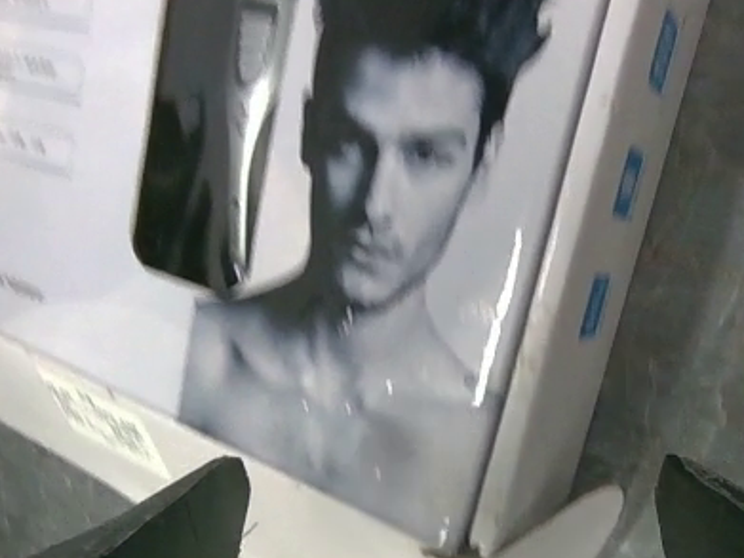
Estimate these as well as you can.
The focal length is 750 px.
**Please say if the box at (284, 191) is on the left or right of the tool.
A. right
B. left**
B. left

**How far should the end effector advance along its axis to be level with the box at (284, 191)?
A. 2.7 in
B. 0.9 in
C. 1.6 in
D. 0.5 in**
A. 2.7 in

